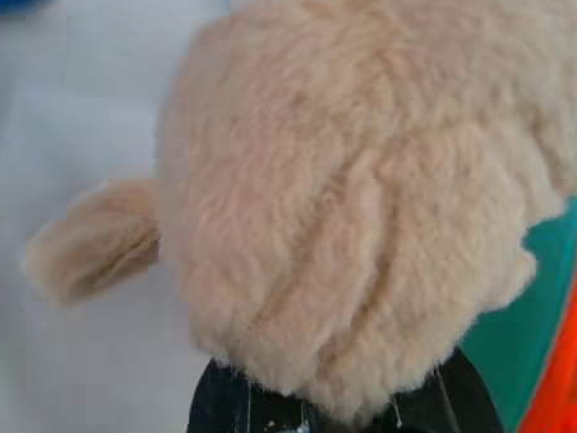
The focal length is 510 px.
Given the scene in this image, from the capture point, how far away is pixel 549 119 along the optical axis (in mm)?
65

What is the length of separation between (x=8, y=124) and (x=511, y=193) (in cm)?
17.2

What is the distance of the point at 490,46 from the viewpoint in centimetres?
6.2

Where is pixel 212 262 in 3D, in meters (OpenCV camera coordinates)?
(-0.009, 0.006, 0.060)

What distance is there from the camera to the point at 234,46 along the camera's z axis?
0.064 metres

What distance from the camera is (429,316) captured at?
60 millimetres

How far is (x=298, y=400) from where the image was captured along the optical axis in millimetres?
62

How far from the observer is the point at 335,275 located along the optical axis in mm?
57

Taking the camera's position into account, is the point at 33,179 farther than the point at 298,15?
Yes

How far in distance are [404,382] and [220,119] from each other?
0.129 feet

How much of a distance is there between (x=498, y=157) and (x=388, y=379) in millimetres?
30

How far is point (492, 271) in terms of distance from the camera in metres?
0.062

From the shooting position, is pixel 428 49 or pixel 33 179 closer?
pixel 428 49

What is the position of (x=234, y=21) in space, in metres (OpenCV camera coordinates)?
(-0.007, -0.025, 0.065)

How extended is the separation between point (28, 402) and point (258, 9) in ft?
0.345

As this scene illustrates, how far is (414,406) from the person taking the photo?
0.201 ft

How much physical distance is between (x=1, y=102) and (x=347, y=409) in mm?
177

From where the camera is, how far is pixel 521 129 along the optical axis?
0.210 ft

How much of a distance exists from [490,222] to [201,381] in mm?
41

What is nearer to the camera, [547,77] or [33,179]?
[547,77]

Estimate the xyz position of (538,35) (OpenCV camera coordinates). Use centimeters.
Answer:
(3.1, -2.2, 6.4)
